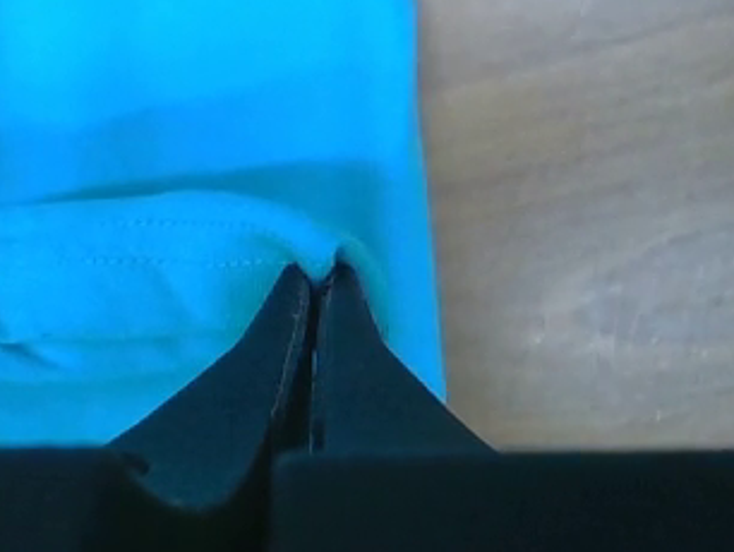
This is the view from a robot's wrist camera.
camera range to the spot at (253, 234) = 6 in
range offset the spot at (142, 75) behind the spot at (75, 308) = 1 in
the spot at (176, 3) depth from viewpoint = 7 in
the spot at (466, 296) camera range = 8 in
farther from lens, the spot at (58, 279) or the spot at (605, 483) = the spot at (58, 279)
